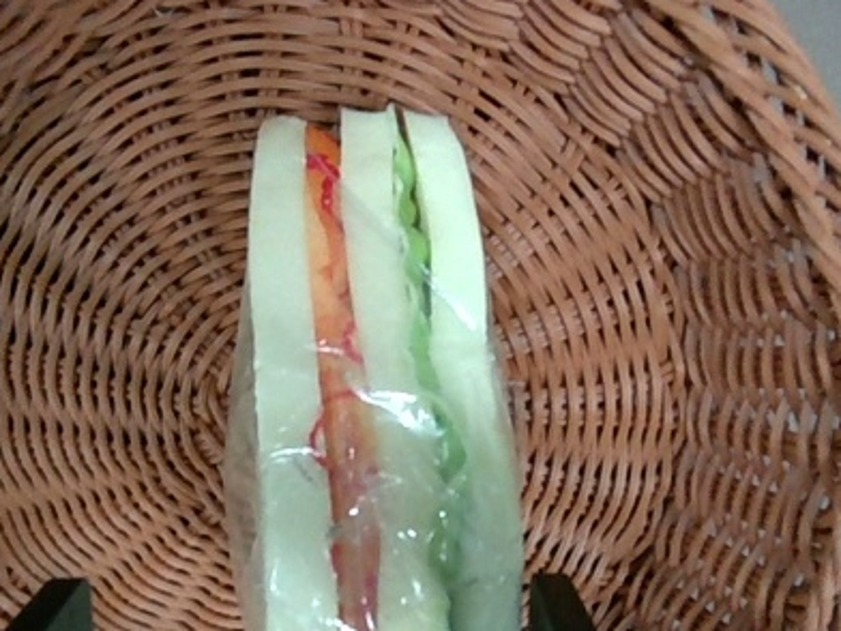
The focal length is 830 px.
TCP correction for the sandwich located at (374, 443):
Right by 0.004 metres, up by 0.032 metres.
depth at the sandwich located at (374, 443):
0.152 metres.
